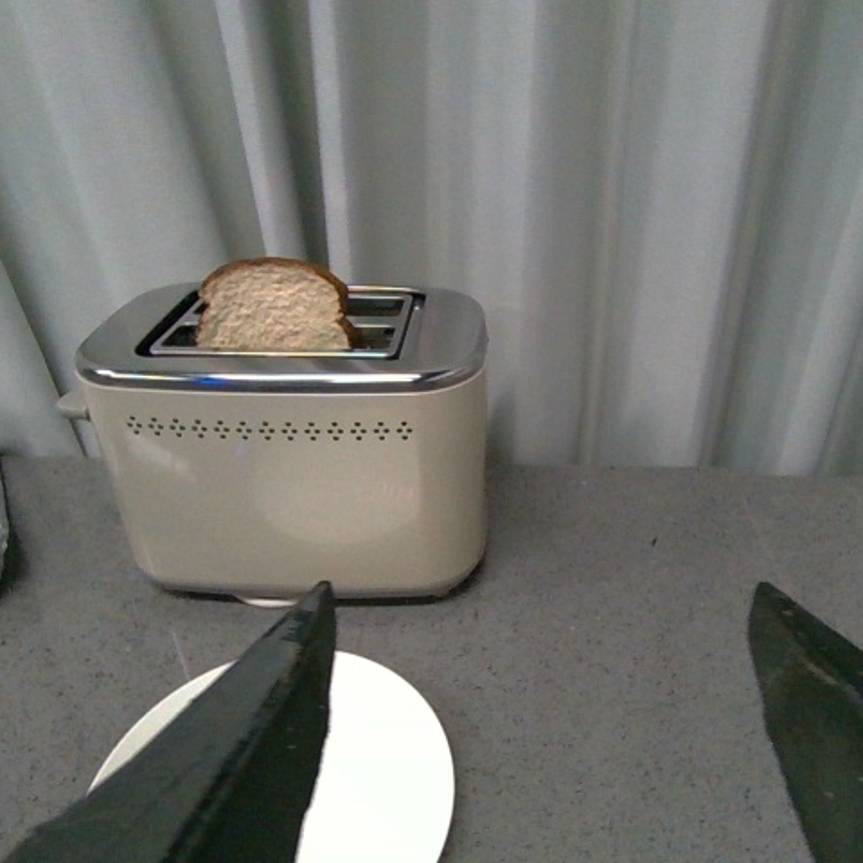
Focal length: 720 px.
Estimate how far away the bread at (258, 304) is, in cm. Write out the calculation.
Actual size ≈ 8.8 cm
Edges: (205, 304), (346, 304)
Size in the image = 346 − 205 = 141 px
Distance = focal length × actual size / size in the image = 720 × 8.8 / 141 = 44.9 cm
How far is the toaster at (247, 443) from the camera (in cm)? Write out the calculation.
Actual size ≈ 23.6 cm
Edges: (99, 443), (484, 443)
Size in the image = 484 − 99 = 385 px
Distance = focal length × actual size / size in the image = 720 × 23.6 / 385 = 44.1 cm
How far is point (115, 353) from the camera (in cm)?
42.4
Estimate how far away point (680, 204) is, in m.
0.551
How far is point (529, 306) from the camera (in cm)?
59.0
